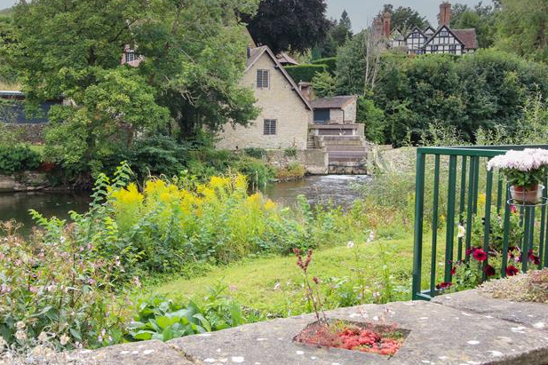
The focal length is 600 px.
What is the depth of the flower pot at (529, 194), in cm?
401.2
